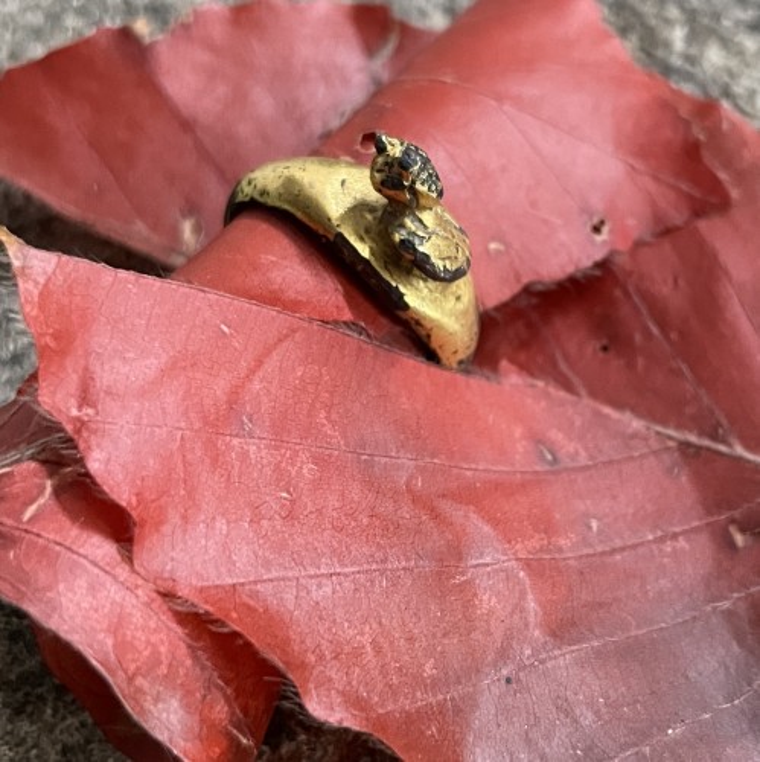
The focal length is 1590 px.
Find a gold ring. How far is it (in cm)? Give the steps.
Location: (383, 233)
Endpoints: (282, 160), (477, 316)
Span in the image = sqrt((477 - 282)^2 + (316 - 160)^2) = 250 px
Real span: about 1.9 cm
Distance = focal length * real span / span in the image = 1590 * 1.9 / 250 = 12.1 cm
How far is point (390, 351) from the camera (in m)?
0.120
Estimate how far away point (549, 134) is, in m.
0.136
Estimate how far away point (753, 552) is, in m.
0.128
